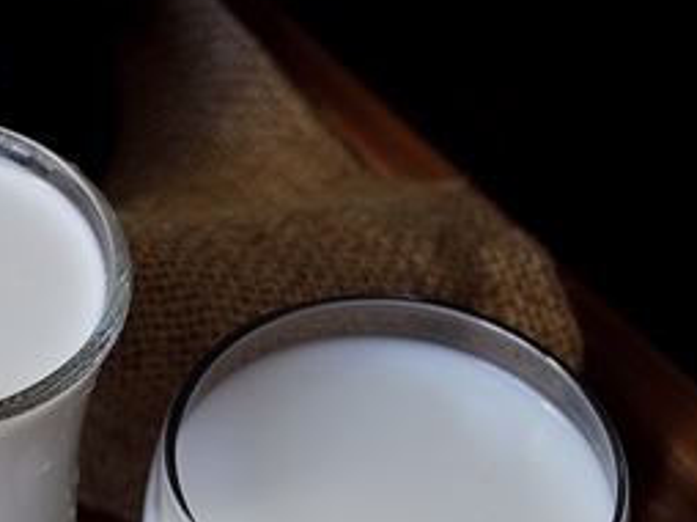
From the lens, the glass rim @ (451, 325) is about 27in away.
